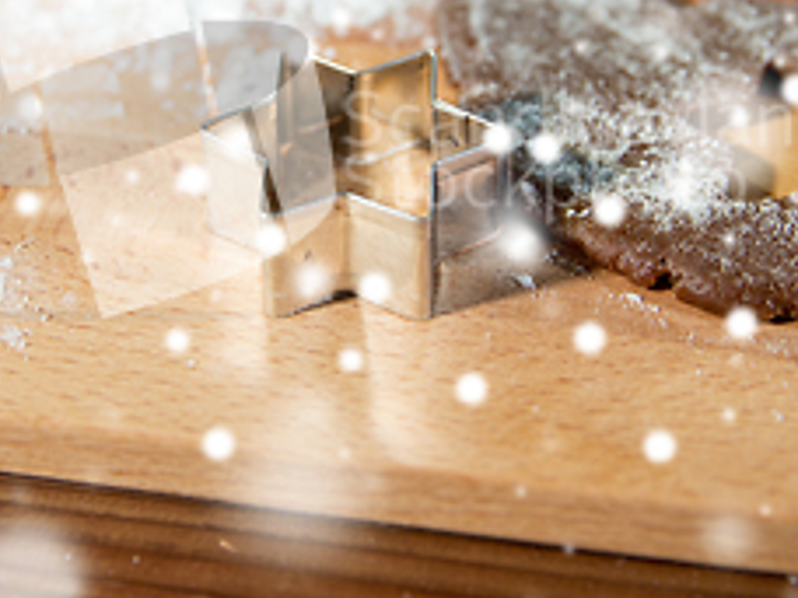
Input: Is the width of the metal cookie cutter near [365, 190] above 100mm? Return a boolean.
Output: False
